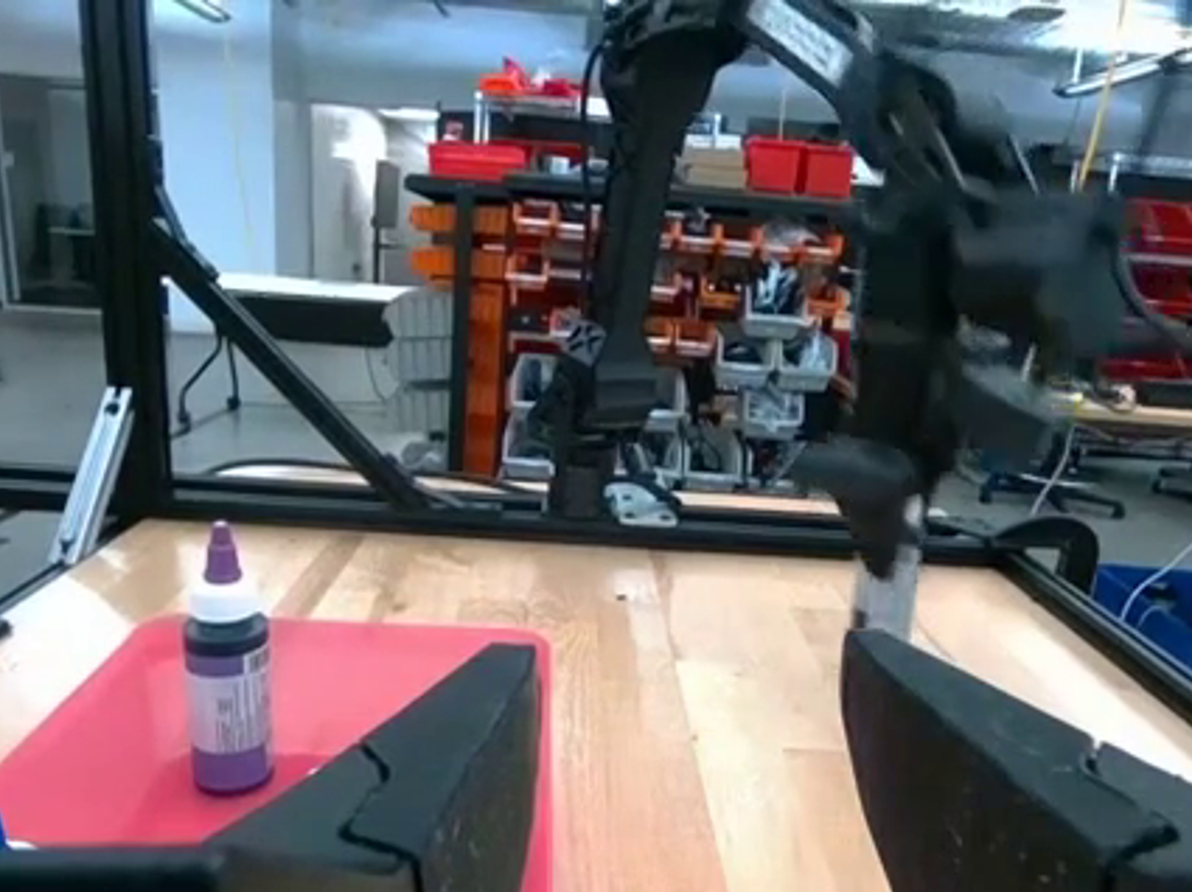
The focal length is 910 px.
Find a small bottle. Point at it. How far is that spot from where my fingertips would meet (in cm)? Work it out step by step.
Where the fingertips would meet: at (689, 662), depth: about 10.9 cm
Small bottle: at (225, 629), depth: about 37.9 cm
Forward = object depth - fingertip depth = 37.9 - 10.9 = 27.0 cm
Right of the fingertips: about -16.7 cm
Down from the fingertips: about 3.3 cm
Straight-line distance = sqrt(forward^2 + right^2 + down^2) = sqrt(27.0^2 + (-16.7)^2 + 3.3^2) = 31.9 cm
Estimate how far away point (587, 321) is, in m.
0.717
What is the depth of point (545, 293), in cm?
224.6
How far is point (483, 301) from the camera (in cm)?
232.3
